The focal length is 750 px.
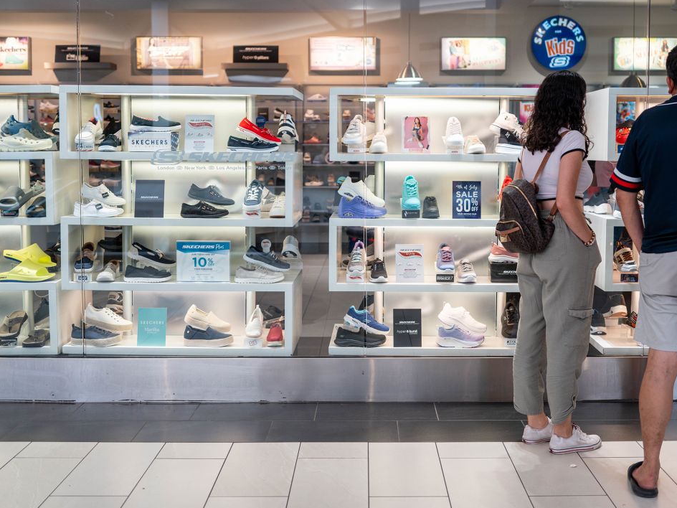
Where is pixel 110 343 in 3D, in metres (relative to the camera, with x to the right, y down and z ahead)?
(-1.26, 0.49, 4.24)

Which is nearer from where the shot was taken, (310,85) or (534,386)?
(534,386)

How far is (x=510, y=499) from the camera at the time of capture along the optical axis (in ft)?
9.11

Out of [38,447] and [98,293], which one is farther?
[98,293]

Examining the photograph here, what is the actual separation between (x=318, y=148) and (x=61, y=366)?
5.99 ft

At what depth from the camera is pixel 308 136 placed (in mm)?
4364

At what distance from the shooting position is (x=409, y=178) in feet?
13.9

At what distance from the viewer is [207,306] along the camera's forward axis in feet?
14.3

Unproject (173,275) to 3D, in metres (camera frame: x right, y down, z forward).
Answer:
(-0.94, 0.12, 4.32)

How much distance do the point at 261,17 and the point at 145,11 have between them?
2.07 feet

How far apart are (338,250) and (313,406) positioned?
866mm

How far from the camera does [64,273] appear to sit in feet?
14.0

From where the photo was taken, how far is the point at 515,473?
302 cm

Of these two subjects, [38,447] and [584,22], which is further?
[584,22]

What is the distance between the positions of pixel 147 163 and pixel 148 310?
83 cm

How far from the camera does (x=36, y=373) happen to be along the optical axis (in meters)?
4.12

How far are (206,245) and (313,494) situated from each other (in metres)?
1.84

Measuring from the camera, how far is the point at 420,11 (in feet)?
13.6

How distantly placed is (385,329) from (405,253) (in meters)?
0.45

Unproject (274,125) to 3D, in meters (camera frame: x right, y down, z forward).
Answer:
(-0.36, -0.72, 4.20)

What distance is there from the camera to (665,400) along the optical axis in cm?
275
